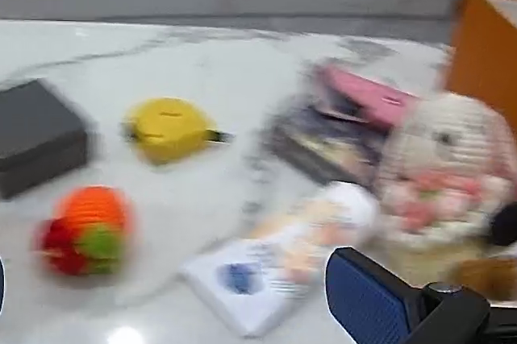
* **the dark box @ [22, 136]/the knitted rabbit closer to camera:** The knitted rabbit
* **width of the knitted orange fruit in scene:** 1.8 in
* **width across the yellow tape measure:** 2.1 in
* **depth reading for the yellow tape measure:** 15.8 in
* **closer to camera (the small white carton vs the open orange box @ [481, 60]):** The small white carton
